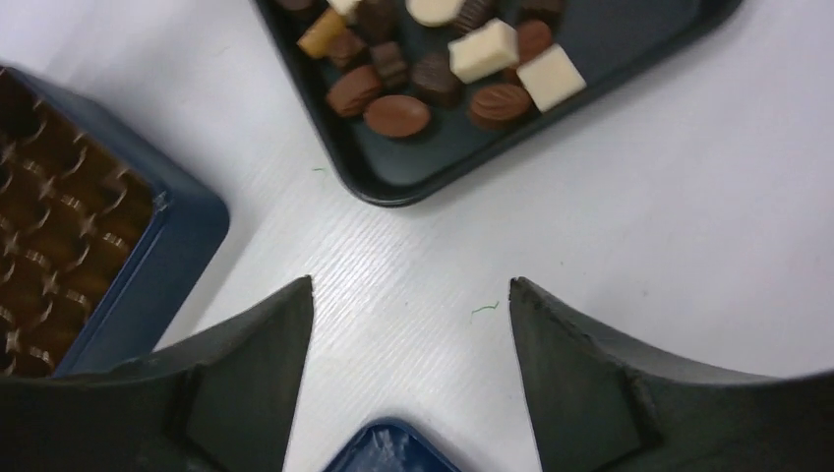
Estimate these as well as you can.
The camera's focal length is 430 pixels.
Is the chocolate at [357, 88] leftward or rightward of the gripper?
left

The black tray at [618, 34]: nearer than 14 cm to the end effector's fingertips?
no

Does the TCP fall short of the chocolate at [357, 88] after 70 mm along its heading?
yes

